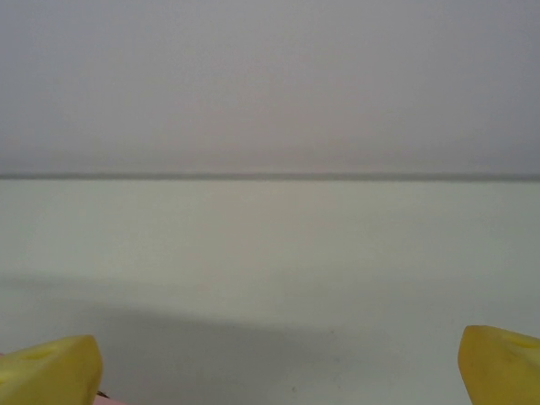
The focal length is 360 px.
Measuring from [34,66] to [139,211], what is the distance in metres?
0.266

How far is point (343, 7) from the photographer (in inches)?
16.64

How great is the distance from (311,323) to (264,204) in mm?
212

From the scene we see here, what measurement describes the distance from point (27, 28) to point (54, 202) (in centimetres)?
26.7

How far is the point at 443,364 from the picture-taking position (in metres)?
0.349

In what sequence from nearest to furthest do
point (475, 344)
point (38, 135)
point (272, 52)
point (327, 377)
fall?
point (475, 344) < point (327, 377) < point (272, 52) < point (38, 135)

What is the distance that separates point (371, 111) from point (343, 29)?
0.383ft

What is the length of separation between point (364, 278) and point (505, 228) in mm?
210

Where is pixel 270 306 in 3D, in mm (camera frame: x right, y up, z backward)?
(1, -122, -418)

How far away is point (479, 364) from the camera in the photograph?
0.278ft

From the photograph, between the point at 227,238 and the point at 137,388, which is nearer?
the point at 137,388

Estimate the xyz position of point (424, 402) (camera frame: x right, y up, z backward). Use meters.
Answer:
(0.143, -0.186, -0.325)

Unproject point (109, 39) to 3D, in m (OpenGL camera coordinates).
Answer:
(-0.223, 0.226, -0.499)

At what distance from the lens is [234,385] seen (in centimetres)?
35.3

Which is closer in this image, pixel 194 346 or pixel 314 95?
pixel 194 346

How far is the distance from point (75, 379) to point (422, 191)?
21.20 inches

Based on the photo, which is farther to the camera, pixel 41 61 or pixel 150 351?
pixel 41 61

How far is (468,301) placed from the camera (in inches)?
15.63

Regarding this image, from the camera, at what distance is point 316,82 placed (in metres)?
0.487

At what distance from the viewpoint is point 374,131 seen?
0.519 meters

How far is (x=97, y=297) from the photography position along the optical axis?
1.477ft

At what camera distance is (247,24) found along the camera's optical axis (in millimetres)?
458

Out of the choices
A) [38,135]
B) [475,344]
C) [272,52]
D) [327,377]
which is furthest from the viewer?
[38,135]
